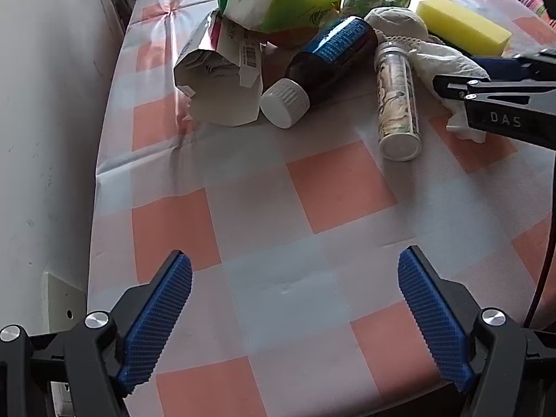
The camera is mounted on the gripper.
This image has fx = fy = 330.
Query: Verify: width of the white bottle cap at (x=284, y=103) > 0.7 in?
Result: Yep
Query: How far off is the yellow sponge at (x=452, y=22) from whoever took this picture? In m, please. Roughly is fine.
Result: 0.26 m from the camera.
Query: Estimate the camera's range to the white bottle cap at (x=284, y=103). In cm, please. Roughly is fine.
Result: 21 cm, roughly.
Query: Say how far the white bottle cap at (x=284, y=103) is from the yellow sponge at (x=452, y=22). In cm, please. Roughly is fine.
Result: About 18 cm apart.
